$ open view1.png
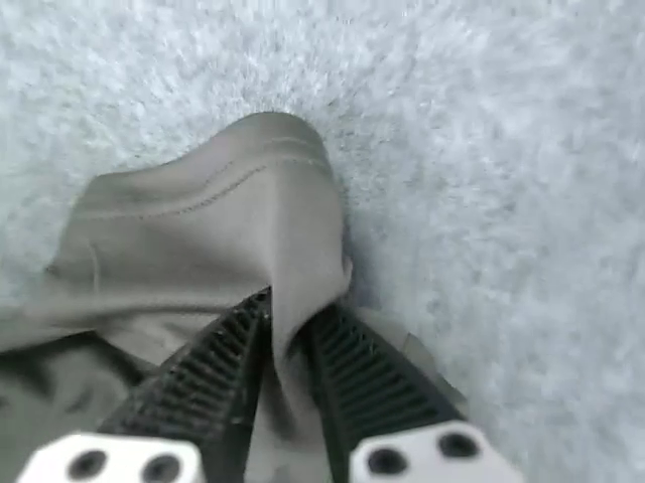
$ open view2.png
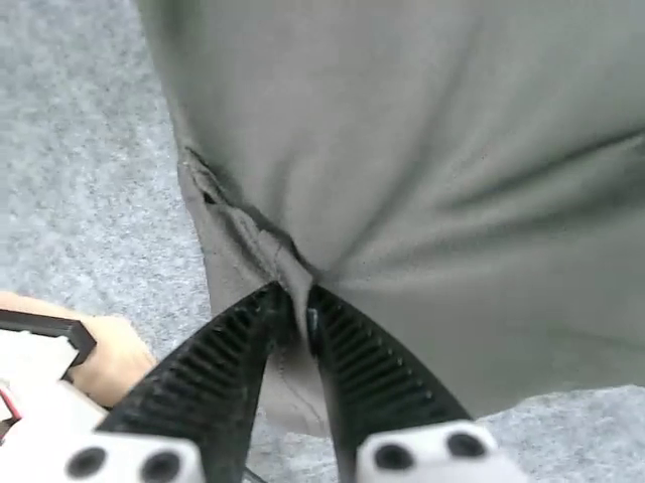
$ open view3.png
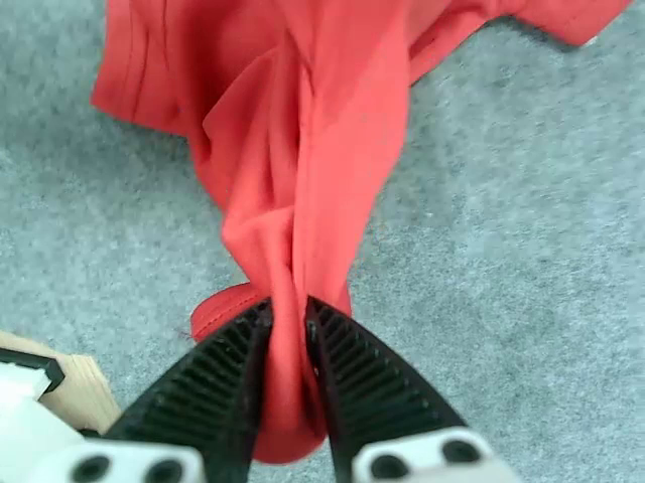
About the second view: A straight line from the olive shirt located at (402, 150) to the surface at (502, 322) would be 7 cm long.
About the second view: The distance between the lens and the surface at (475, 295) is 16 cm.
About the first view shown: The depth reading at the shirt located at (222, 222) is 14 cm.
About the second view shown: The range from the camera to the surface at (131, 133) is 15 cm.
